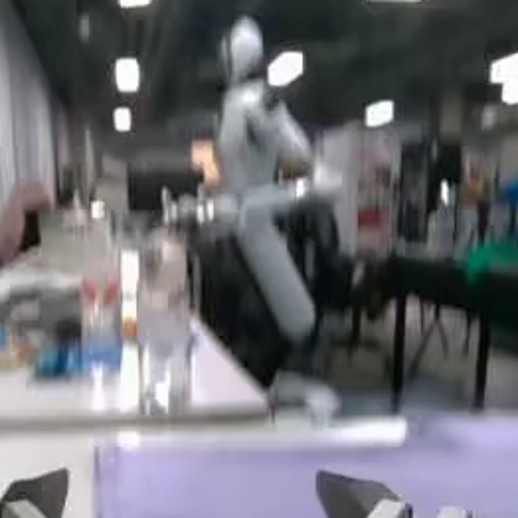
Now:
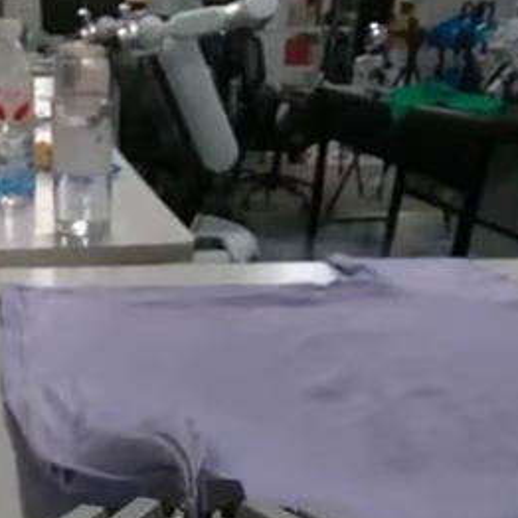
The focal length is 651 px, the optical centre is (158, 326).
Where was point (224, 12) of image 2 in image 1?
[293, 195]
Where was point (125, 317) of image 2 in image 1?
[205, 475]
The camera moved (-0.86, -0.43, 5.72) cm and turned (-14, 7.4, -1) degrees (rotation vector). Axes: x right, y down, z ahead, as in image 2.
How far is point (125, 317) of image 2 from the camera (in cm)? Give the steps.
In image 1: (205, 475)
Lens distortion: small
With the camera's turn undone = (205, 475) rotated by (14, -7.4, 1) degrees = (119, 313)
Shift in x = 119 − 125 = -6 px, too small to triangulate
Depth ≈ 51.1 cm
